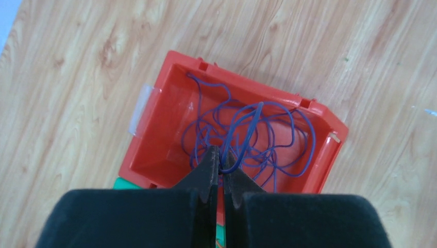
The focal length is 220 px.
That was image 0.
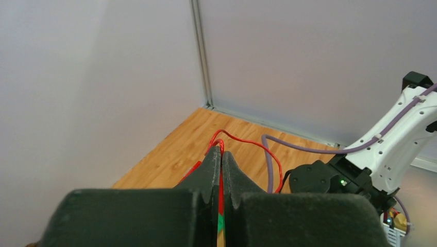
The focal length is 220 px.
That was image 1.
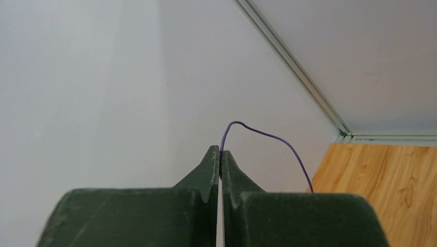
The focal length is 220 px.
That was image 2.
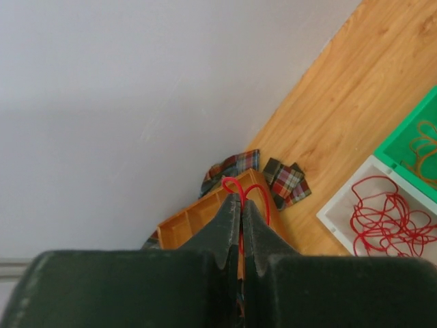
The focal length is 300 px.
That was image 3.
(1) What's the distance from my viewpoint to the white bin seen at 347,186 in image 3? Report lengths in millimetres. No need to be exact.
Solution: 410 millimeters
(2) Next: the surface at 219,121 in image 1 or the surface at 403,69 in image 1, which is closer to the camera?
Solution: the surface at 403,69 in image 1
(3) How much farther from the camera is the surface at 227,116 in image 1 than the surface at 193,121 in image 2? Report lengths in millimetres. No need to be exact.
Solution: 496 millimeters
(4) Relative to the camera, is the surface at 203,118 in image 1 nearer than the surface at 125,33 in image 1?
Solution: no
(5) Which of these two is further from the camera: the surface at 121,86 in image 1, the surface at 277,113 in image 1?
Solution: the surface at 277,113 in image 1
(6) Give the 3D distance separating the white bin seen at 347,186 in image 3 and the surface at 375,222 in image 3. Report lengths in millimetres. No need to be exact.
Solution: 77 millimeters
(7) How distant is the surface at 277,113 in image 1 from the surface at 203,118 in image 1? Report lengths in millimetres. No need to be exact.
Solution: 350 millimeters
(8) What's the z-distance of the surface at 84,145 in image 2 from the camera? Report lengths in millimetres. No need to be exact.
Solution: 472 millimeters
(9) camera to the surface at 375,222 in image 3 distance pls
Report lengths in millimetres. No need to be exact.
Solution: 426 millimeters
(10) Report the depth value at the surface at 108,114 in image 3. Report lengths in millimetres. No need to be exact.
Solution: 485 millimeters
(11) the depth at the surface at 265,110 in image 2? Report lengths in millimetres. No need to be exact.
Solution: 690 millimeters
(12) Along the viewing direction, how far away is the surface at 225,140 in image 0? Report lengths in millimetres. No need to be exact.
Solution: 254 millimeters
